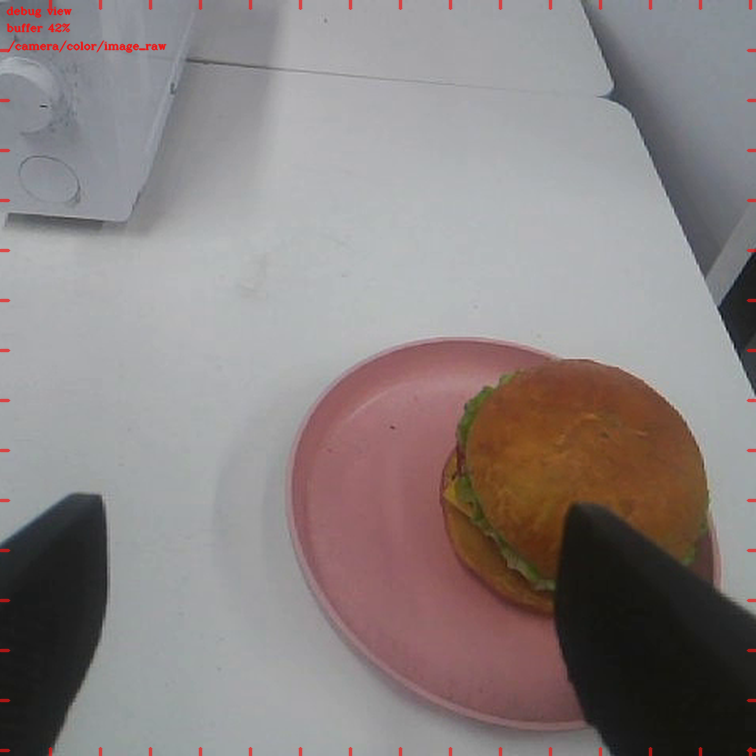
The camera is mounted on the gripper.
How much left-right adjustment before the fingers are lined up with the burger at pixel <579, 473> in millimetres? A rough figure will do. Right by 96 millimetres.
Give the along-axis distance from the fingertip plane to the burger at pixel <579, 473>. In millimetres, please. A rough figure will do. Around 167 millimetres.
